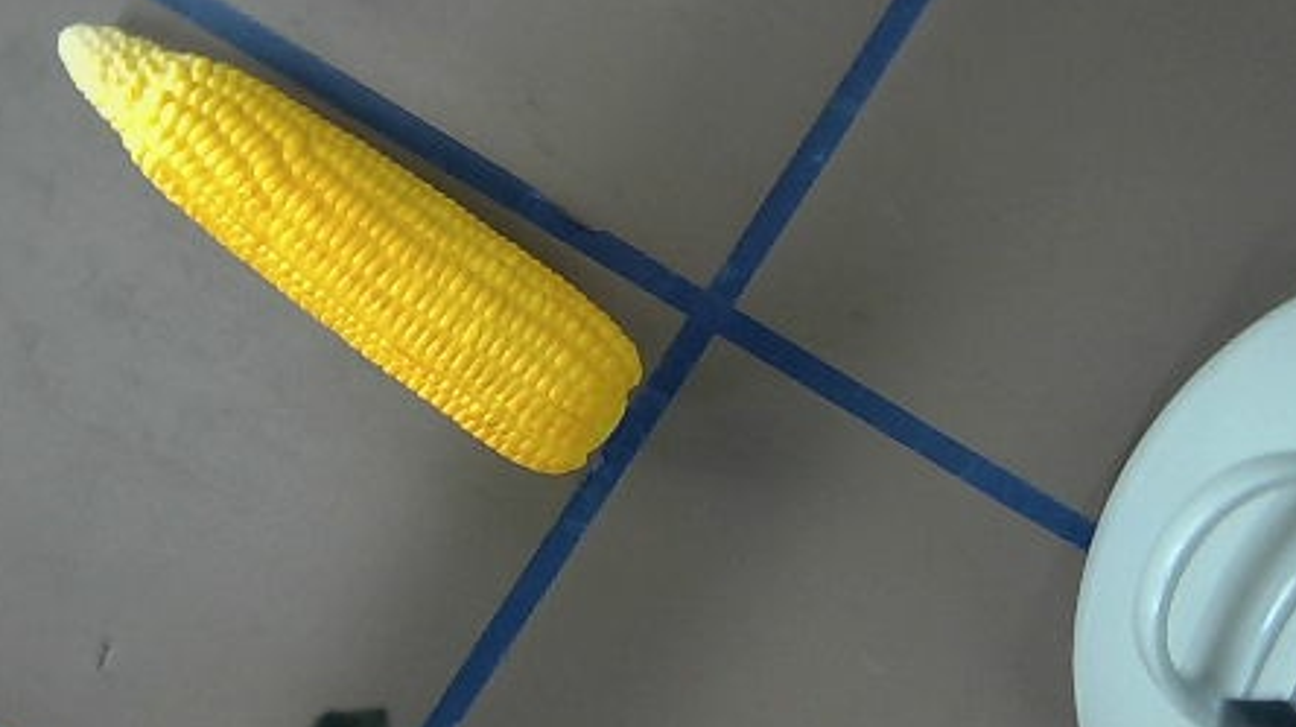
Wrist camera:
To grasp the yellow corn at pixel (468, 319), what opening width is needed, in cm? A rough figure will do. 5
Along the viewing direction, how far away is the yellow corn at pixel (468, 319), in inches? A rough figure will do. 14
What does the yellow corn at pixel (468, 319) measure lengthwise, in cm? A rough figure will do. 18
